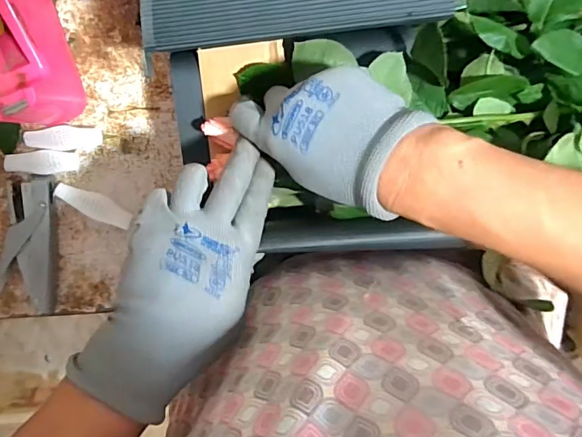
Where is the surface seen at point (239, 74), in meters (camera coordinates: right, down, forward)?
(-0.045, -0.122, 0.384)

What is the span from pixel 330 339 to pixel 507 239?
112 millimetres

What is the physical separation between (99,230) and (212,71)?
237 millimetres

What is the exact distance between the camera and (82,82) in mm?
461

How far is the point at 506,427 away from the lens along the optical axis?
9.20 inches

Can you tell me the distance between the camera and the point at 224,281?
1.021 feet

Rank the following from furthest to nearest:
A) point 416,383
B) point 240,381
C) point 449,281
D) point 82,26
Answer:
point 82,26, point 449,281, point 240,381, point 416,383

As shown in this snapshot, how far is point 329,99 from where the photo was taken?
12.16 inches

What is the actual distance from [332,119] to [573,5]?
0.714ft

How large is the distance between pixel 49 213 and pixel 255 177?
0.28 m

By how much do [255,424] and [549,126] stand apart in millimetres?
313

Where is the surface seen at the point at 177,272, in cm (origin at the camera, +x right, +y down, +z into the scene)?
(-7.5, 3.4, 30.4)

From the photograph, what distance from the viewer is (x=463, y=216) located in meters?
0.29

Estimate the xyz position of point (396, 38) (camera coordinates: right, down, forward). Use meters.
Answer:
(0.086, -0.153, 0.399)

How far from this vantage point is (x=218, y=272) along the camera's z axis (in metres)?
0.31

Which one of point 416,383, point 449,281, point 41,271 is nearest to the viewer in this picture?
point 416,383

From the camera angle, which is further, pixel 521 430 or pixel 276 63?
pixel 276 63

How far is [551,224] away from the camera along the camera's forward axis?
11.12 inches

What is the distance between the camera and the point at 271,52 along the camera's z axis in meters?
0.38

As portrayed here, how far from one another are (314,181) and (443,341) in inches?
4.56

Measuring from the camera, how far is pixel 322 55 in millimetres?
375

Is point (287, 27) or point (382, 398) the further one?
point (287, 27)

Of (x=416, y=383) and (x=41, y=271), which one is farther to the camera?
(x=41, y=271)
